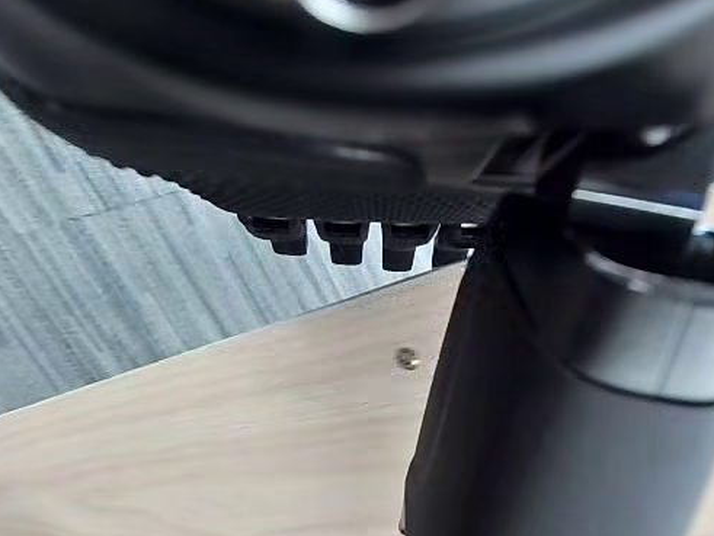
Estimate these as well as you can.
[INFO] the surface at (227,352) vs the surface at (381,21) nearer camera: the surface at (381,21)
[INFO] camera-nearest of the surface at (149,516) and the surface at (138,144): the surface at (138,144)
[INFO] larger camera distance the surface at (44,487) or the surface at (201,260): the surface at (201,260)
[INFO] distance from camera to the surface at (306,416): 8.0 inches
